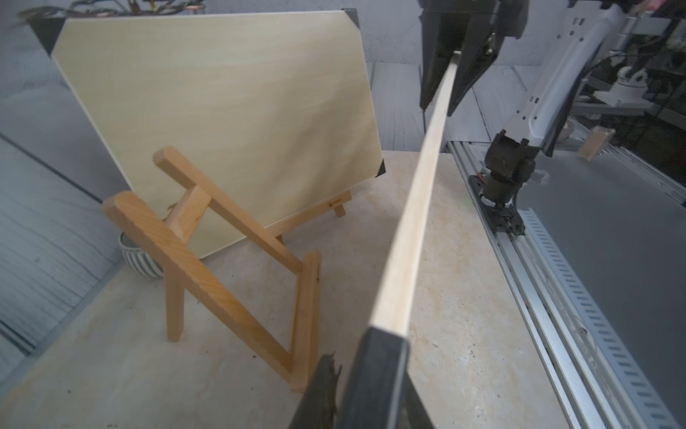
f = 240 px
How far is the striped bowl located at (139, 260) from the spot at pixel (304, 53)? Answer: 40cm
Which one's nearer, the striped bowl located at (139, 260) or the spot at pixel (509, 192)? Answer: The striped bowl located at (139, 260)
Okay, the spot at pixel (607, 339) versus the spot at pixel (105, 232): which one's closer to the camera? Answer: The spot at pixel (607, 339)
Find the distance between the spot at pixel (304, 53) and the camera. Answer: 38cm
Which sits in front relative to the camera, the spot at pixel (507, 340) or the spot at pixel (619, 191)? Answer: The spot at pixel (507, 340)
